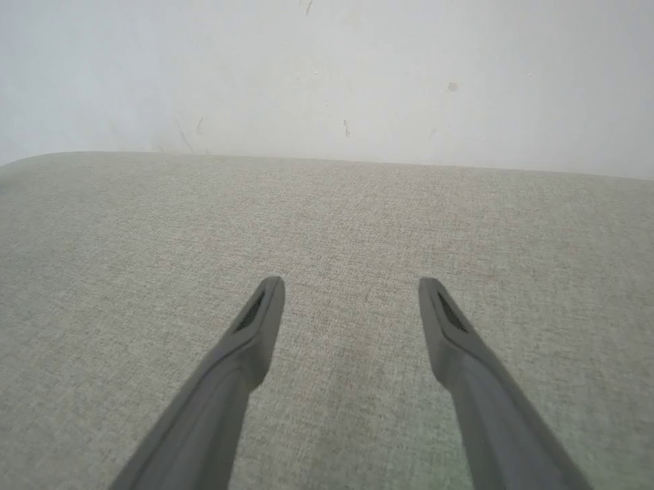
**please estimate depth for the point at (x=325, y=249)
Answer in inches.**
Roughly 7.4 inches.

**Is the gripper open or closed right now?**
It's open, with a clear gap between the fingertips.

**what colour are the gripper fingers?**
They're dark grey.

**Could you estimate how far the white wall at (x=355, y=67) is from the camera in inches?**
It's about 15.2 inches away.

**What distance separates the point at (x=477, y=168) from the camera in inches?**
11.4 inches or so.

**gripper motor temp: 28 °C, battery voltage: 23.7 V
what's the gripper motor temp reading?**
The gripper motor is at 28 °C.

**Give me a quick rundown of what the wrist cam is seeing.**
Two dark gripper fingers reach in from the bottom of the frame over a plain, fine-textured surface. Behind it is a pale wall with a few small marks and scuffs. There's no loose object on the surface to pick up.

